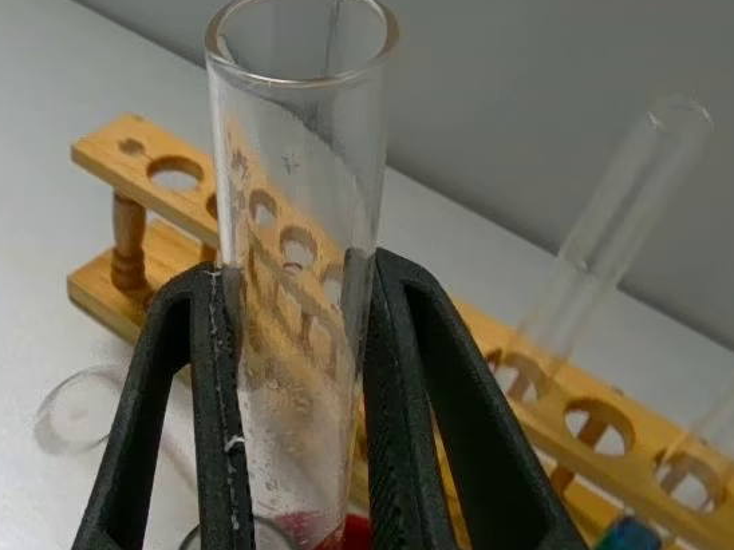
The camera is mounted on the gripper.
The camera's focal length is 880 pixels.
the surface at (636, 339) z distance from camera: 469 mm
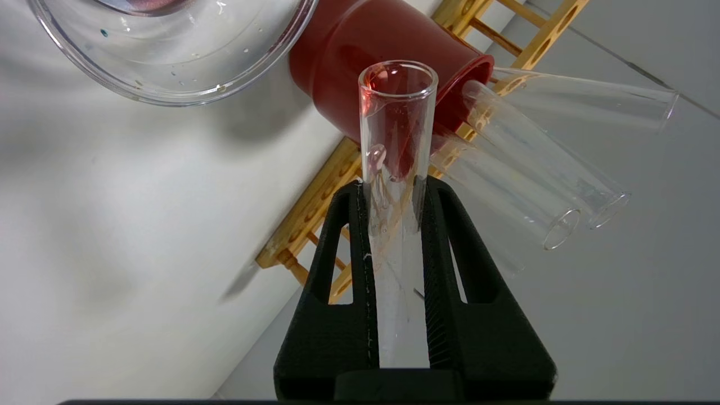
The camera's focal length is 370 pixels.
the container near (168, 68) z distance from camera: 125 mm
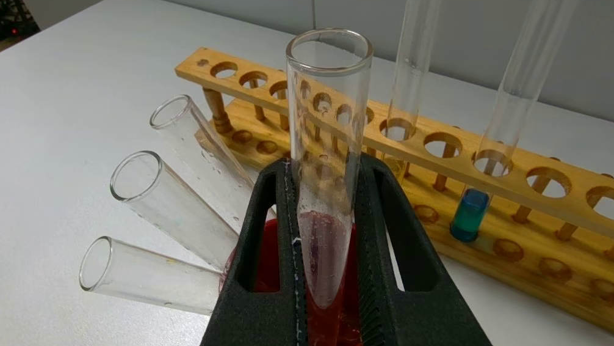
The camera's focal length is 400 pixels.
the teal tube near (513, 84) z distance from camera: 183 mm
